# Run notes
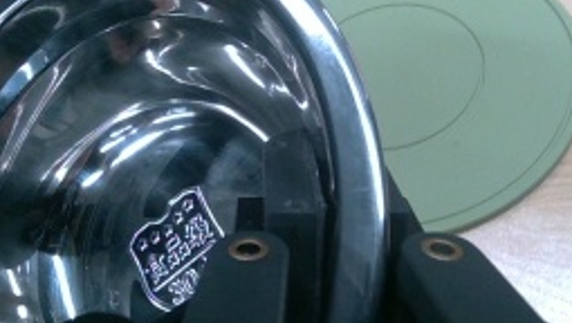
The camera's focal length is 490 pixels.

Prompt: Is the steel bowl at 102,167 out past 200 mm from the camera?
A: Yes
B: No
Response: B

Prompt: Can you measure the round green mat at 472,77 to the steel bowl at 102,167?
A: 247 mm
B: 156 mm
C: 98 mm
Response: B

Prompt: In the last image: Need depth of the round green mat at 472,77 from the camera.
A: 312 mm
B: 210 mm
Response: B

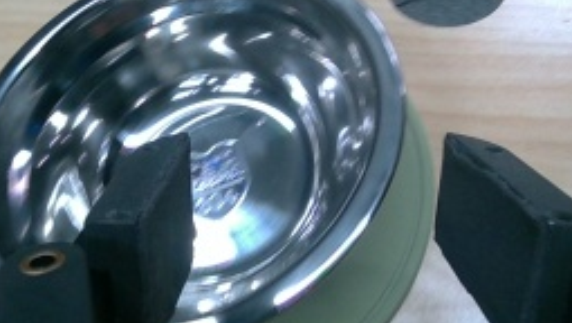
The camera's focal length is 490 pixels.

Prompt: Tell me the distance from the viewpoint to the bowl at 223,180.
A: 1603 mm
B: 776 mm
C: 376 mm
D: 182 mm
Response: D

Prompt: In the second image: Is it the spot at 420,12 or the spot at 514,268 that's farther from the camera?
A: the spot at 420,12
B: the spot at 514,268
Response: A

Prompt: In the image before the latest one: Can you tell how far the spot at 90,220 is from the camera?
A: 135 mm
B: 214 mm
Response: A

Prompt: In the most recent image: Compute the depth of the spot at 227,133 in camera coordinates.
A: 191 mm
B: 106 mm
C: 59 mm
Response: A

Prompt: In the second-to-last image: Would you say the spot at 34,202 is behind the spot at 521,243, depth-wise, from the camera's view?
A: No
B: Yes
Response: A

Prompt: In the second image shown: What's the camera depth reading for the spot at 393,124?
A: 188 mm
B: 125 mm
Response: B

